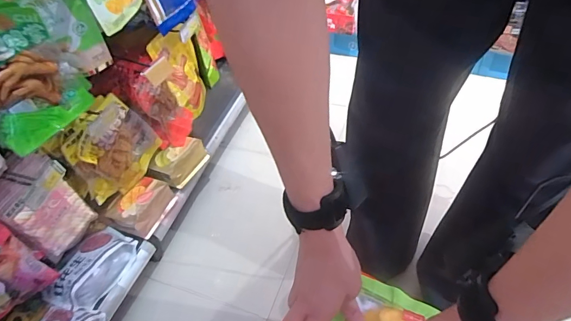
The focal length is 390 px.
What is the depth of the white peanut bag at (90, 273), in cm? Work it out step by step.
Opposite edges: (115, 229), (60, 305)
Physical size ≈ 21.9 cm
Size in the image = sqrt((115 - 60)^2 + (305 - 229)^2) = 94 px
Distance = focal length * physical size / size in the image = 390 * 21.9 / 94 = 90.9 cm
